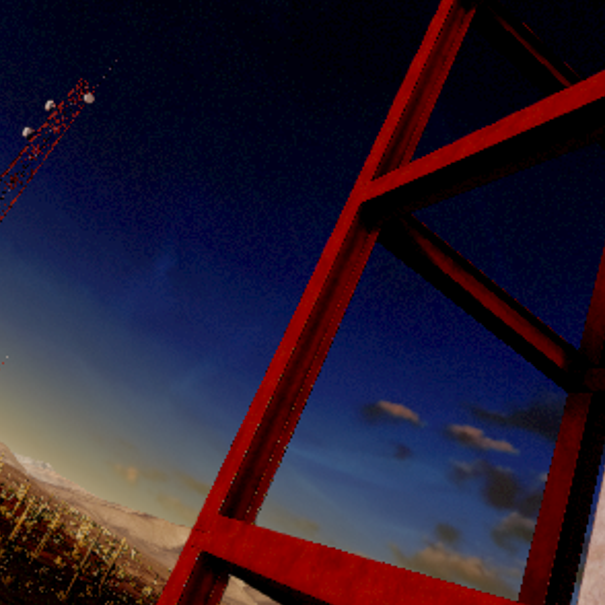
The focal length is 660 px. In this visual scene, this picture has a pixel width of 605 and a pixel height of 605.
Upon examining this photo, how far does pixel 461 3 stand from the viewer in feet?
31.2

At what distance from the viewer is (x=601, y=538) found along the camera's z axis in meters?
3.28

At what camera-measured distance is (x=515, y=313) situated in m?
8.97

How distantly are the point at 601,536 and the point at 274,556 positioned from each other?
253 cm

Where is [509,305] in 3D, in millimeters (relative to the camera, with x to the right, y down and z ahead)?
(2445, -36, 8924)

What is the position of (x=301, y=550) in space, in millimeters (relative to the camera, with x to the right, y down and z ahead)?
(-83, 1715, 4928)

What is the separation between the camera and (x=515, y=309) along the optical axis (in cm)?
895

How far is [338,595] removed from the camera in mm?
4417

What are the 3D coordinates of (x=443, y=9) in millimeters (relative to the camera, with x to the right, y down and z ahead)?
(1846, -4122, 9272)

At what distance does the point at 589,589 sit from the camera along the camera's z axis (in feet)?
10.5

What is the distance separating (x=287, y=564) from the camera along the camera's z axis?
496 centimetres

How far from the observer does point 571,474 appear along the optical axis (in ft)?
29.0

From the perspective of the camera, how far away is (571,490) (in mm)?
8729
